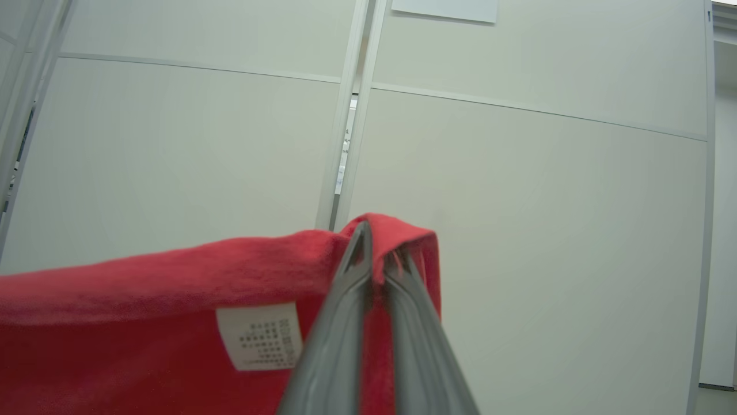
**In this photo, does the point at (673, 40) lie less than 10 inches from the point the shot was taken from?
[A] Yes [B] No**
[B] No

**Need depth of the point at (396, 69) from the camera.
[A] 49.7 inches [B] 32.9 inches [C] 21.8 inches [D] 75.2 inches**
[B] 32.9 inches

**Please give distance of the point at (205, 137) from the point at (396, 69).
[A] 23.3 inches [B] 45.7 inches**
[A] 23.3 inches

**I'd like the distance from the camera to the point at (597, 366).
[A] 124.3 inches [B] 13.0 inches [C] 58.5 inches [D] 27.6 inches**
[D] 27.6 inches

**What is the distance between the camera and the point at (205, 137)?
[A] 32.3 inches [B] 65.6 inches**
[A] 32.3 inches

